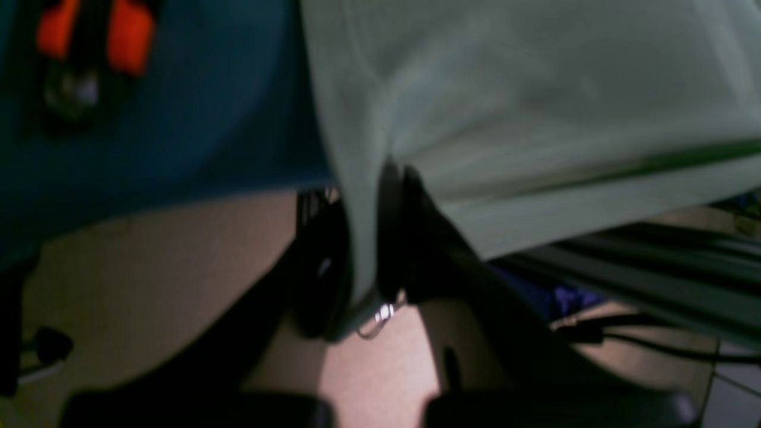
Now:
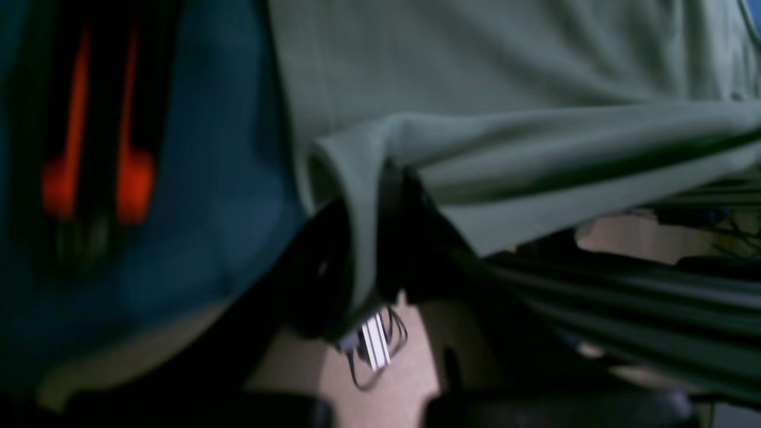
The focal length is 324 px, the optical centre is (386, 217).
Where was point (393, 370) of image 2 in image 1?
[394, 322]
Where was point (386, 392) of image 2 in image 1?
[387, 342]
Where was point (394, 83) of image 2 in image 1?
out of view
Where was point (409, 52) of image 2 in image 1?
out of view
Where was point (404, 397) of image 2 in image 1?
[405, 353]
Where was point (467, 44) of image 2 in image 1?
out of view
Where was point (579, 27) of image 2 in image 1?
out of view
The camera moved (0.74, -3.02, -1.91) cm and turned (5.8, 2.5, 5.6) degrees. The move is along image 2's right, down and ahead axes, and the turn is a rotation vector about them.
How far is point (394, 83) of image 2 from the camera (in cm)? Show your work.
Same point in image 1: out of view, so can't triangulate
Depth ~ 16.8 cm
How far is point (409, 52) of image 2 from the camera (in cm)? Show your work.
Same point in image 1: out of view, so can't triangulate
Depth ~ 17.1 cm
